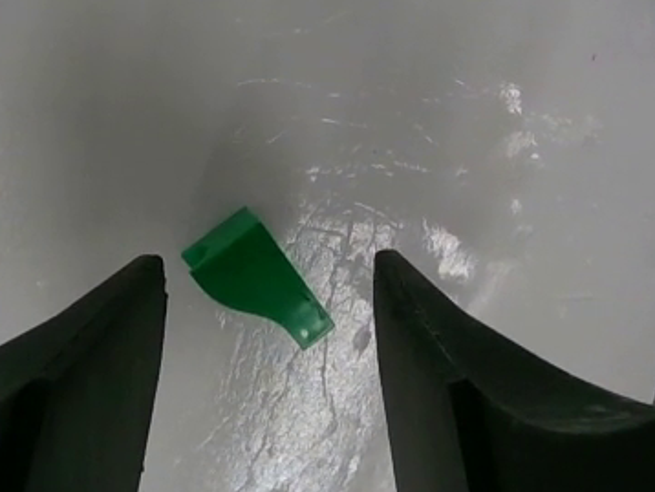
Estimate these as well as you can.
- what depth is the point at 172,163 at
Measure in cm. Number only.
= 16.1
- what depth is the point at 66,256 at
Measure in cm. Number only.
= 15.8
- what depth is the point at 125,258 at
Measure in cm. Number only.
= 16.3
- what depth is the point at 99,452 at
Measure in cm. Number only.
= 9.9
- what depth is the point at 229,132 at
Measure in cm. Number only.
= 16.4
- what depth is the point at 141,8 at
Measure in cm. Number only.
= 14.9
